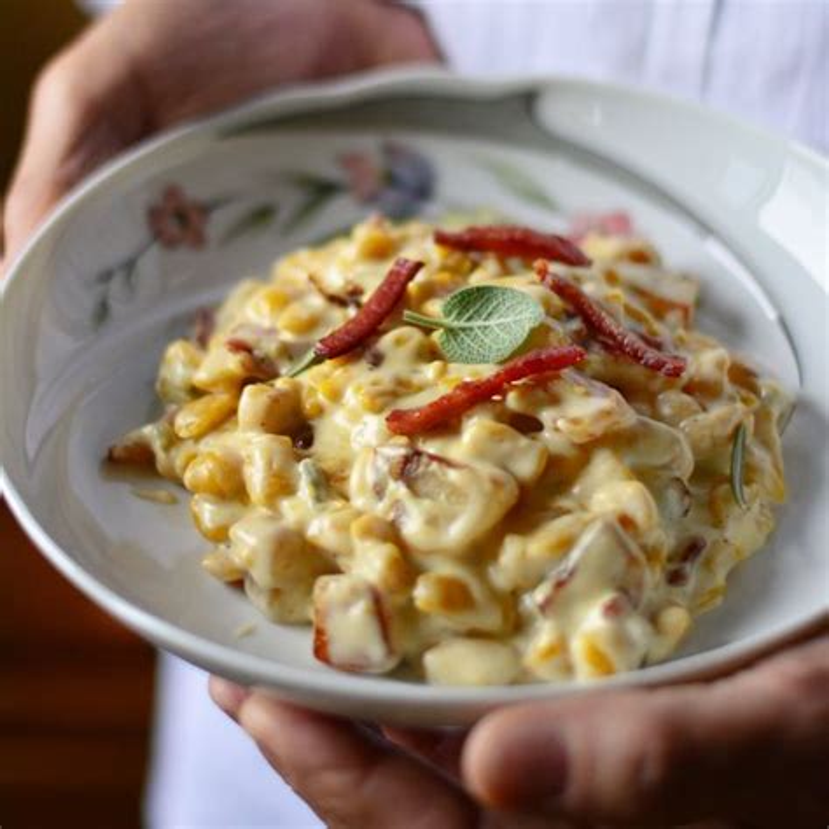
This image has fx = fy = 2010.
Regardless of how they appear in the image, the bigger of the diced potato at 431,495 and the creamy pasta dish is the creamy pasta dish.
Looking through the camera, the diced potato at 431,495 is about 396 millimeters away.
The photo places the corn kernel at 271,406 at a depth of 423 millimeters.
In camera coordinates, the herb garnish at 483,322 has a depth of 419 millimeters.
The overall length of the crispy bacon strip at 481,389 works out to 42 millimeters.
